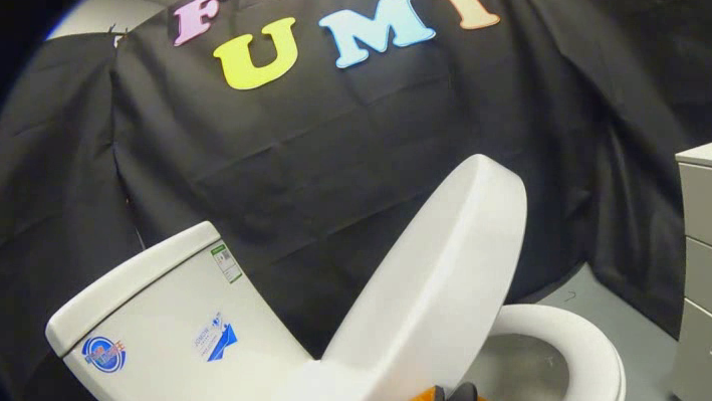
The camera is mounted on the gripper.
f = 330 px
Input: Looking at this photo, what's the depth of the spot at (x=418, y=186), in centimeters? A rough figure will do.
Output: ~101 centimeters
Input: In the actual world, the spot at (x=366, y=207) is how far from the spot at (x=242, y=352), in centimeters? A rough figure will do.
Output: ~72 centimeters
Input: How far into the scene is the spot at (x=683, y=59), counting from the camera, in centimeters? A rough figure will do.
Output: ~46 centimeters
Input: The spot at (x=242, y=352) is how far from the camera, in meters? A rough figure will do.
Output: ~0.35 meters
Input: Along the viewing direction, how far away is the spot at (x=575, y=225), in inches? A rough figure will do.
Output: ~39 inches
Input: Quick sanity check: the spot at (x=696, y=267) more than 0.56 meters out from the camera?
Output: No
